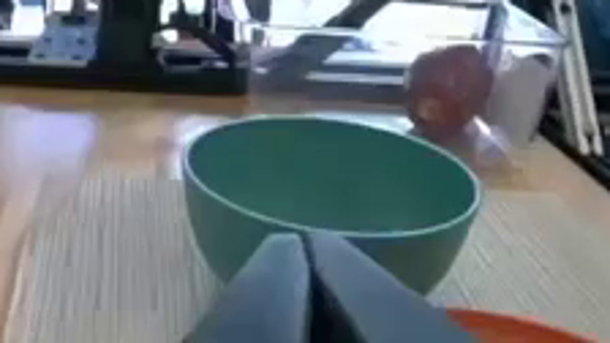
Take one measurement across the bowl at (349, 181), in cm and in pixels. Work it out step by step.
True size ~ 13.4 cm
Edge pixels: (186, 192), (474, 212)
Size in pixels = sqrt((474 - 186)**2 + (212 - 192)**2) = 289 px
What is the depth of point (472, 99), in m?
0.664
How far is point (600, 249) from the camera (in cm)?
53.9
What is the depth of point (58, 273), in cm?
46.7
